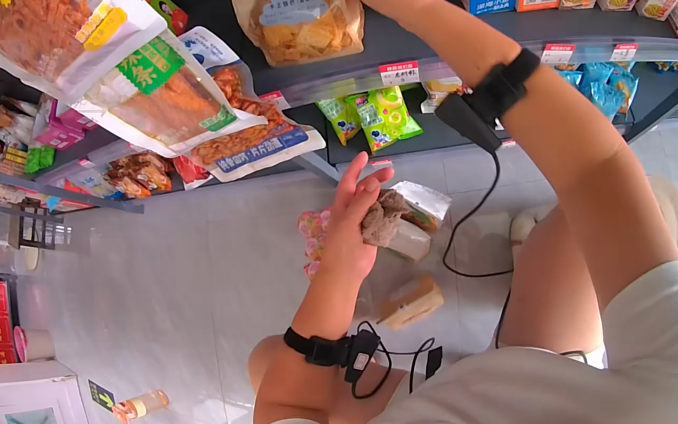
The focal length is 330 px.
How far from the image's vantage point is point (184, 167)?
2.994 feet

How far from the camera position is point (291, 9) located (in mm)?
325

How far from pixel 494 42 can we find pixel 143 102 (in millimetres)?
347

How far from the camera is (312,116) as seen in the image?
31.93 inches

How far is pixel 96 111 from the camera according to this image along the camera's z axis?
277 millimetres

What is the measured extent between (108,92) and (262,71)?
0.251m

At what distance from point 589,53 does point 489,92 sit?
0.248 meters

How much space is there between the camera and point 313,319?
1.236 ft

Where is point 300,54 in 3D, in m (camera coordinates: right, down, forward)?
(-0.052, -0.212, 0.402)

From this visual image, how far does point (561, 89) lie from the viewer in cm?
21.0

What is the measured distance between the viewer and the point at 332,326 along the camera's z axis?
0.378m

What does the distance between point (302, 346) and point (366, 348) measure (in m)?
0.079

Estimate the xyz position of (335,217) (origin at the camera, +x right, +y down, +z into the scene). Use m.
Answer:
(-0.004, 0.007, 0.389)

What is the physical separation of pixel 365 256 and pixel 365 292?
538 millimetres

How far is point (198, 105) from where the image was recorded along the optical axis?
1.022 ft

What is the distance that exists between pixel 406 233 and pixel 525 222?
1.146ft

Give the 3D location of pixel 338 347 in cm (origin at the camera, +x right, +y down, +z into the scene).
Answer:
(0.0, 16.8, 37.8)

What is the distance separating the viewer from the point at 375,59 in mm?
385

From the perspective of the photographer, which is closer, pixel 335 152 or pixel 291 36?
pixel 291 36
